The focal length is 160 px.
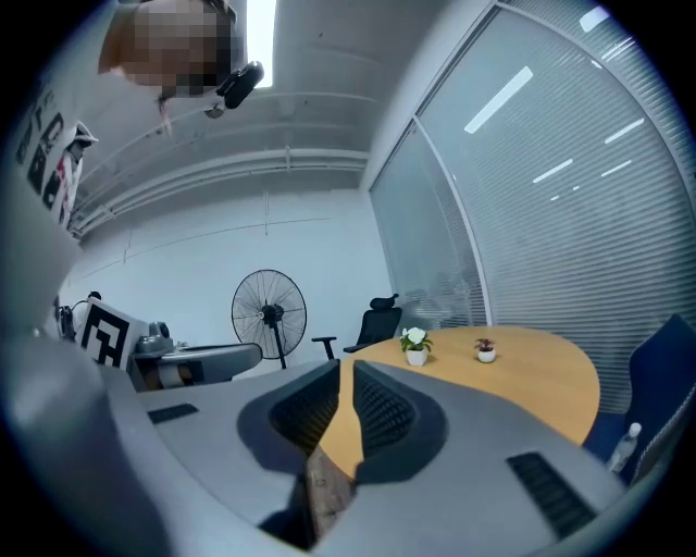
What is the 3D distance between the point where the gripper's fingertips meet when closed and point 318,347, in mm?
1825

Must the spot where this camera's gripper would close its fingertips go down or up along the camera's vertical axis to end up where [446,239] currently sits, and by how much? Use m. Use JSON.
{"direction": "up", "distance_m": 0.328}

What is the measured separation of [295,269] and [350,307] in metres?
0.788

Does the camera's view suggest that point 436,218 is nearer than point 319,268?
Yes

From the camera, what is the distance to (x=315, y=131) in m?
1.936

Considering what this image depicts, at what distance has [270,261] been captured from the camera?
5.931 feet

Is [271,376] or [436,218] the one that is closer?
[271,376]

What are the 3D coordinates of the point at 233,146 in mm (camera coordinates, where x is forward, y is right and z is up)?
(1726, -1763, 1991)

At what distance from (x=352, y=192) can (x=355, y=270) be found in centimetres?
120.8

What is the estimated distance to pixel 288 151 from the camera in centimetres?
148.3

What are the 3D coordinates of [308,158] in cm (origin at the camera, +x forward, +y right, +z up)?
(172.0, -52.3, 149.2)

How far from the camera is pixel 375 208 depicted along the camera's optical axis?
194.2cm

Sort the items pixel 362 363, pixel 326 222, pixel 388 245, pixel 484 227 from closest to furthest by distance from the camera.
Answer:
1. pixel 362 363
2. pixel 484 227
3. pixel 388 245
4. pixel 326 222

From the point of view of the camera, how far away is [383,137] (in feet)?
4.729

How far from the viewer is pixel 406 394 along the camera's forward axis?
61mm

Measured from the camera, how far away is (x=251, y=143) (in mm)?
1800

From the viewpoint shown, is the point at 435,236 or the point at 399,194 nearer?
the point at 435,236

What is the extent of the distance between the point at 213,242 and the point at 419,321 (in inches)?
100.24

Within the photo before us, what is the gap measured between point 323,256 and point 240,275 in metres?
1.016

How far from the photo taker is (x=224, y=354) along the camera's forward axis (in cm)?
12.3

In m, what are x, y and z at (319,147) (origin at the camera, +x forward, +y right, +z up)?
(2.054, -0.473, 1.986)

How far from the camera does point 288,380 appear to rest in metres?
0.075

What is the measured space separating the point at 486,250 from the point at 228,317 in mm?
2397

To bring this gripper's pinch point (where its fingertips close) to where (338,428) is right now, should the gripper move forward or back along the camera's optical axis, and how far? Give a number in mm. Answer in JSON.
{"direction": "forward", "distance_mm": 223}

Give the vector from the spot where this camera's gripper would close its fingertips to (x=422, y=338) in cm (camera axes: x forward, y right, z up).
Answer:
(45.2, 27.5, -17.2)

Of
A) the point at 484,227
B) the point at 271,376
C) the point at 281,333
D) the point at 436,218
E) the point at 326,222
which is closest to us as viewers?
the point at 271,376

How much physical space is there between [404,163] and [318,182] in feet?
4.452
